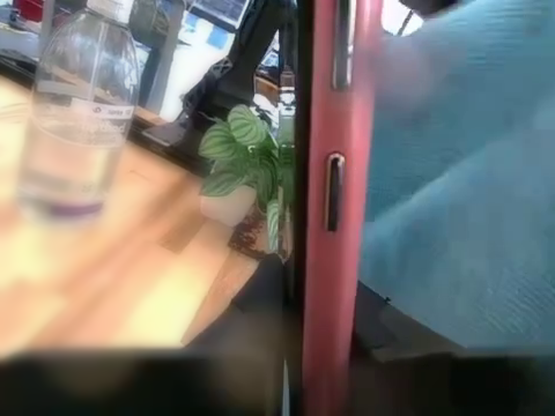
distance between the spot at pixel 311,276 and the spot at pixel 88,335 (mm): 268
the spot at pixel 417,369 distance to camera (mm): 41
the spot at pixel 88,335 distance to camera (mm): 271
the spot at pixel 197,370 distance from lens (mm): 34
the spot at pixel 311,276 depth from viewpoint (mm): 63
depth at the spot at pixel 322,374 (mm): 66
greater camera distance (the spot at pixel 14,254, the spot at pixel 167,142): spot at pixel 167,142
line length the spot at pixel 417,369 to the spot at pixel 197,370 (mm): 24
